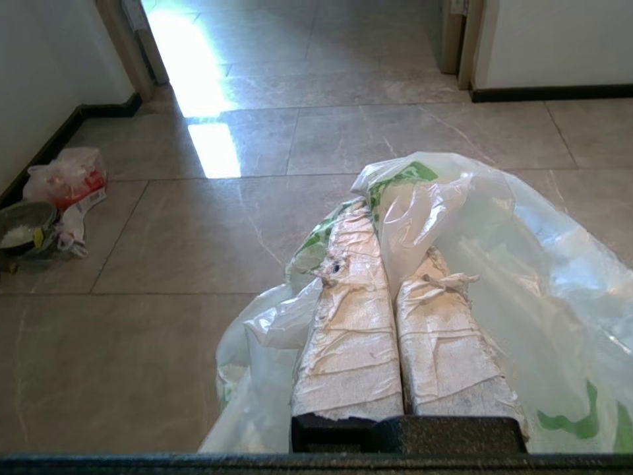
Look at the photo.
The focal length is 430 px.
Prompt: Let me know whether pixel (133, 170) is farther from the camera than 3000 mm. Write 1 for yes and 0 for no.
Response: 0

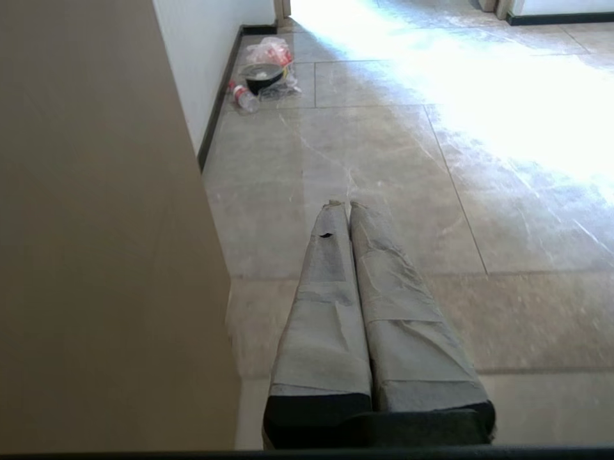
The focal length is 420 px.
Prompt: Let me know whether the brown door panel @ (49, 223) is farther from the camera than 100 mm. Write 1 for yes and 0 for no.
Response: 1

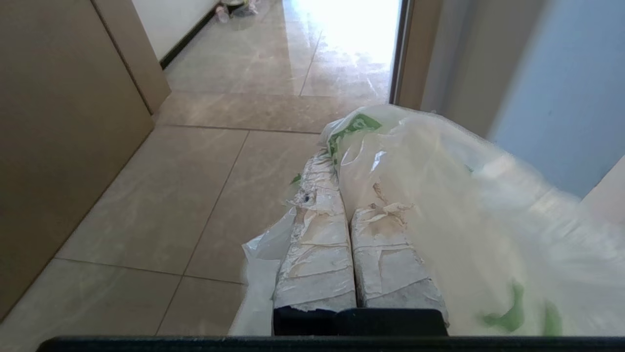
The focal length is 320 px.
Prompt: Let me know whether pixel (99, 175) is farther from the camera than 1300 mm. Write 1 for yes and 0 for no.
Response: 0

